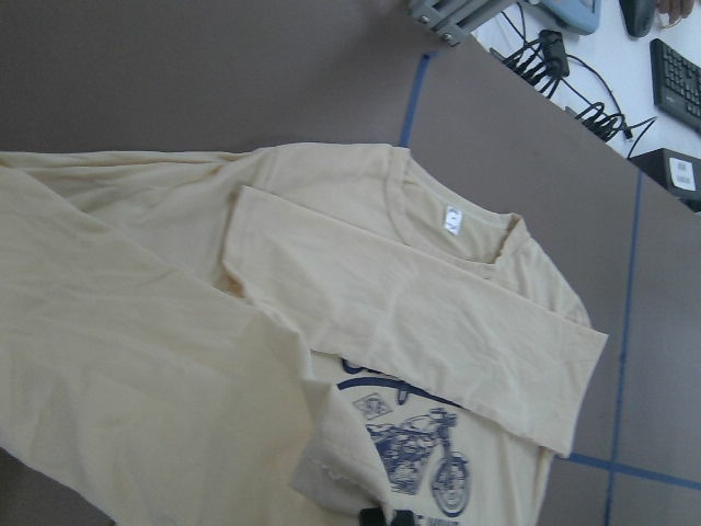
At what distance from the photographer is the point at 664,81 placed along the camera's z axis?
3.250ft

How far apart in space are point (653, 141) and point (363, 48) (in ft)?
2.456

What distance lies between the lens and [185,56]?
37.6 cm

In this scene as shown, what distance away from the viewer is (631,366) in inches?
25.61

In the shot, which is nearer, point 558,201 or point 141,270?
point 141,270

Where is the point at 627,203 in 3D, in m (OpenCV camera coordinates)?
(0.377, -0.086, 0.695)

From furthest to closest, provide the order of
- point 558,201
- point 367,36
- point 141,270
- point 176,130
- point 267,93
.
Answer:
point 558,201
point 367,36
point 267,93
point 176,130
point 141,270

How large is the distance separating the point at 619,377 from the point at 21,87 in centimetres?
67.3

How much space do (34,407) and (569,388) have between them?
50.7 centimetres

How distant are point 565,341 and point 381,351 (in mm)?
254

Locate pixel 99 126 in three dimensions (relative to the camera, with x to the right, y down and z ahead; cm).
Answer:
(-16.7, -9.2, 33.7)

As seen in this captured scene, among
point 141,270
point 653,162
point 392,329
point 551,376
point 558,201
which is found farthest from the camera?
point 653,162

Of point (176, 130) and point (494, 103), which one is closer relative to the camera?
point (176, 130)

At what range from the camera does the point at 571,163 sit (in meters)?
0.634

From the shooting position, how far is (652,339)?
0.688 meters

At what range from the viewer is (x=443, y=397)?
465 mm

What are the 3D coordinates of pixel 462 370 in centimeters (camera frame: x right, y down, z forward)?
(10.5, 9.9, 48.0)

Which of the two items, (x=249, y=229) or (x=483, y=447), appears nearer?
(x=249, y=229)

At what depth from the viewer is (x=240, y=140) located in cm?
39.2

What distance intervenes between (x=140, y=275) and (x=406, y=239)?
0.800 feet

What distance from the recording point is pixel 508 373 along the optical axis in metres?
0.515

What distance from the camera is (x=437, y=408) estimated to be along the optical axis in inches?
18.10

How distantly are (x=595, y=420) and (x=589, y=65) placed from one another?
0.609 m
